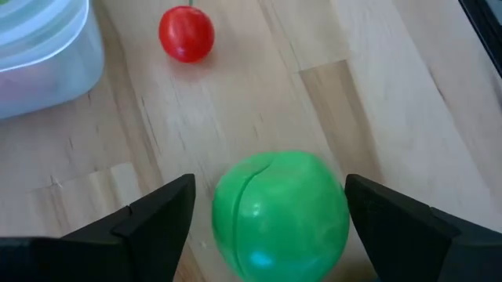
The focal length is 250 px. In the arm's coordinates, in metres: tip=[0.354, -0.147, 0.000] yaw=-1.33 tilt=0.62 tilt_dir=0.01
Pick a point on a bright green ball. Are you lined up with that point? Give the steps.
Bright green ball: at (281, 210)
Where the gripper would land, going straight down: (276, 187)
Error right in the picture ≈ -0.005 m
Error up in the picture ≈ -0.009 m
Picture right, in the arm's axes = (cos(yaw), sin(yaw)) = (cos(-1.33), sin(-1.33)) = (0.238, -0.971)
Picture up, in the arm's axes = (-sin(yaw), cos(yaw)) = (0.971, 0.238)
Move = error right · picture right + error up · picture up = -0.005 · (0.238, -0.971) + (-0.009) · (0.971, 0.238) = (-0.010, 0.003) m
Target = tip + move = (0.354, -0.147) + (-0.010, 0.003) = (0.344, -0.144) m
Length of the move = √((-0.010)² + 0.003²) = 0.010 m
Lined up (within 0.02 m)? 0.010 < 0.02, so yes
